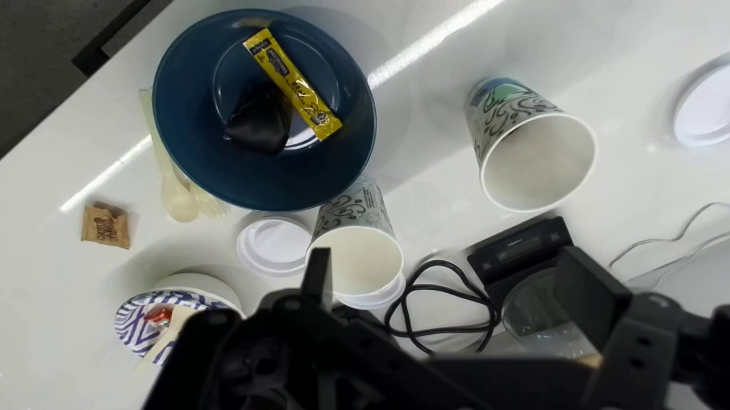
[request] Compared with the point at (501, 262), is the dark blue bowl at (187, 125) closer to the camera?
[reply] yes
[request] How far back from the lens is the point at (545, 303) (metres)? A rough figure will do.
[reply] 0.53 metres
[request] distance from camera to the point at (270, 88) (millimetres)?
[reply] 365 millimetres
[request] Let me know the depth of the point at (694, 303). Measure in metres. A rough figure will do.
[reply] 0.53 metres
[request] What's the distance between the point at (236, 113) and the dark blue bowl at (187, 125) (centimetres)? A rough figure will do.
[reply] 5 centimetres
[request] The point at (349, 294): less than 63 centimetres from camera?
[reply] yes
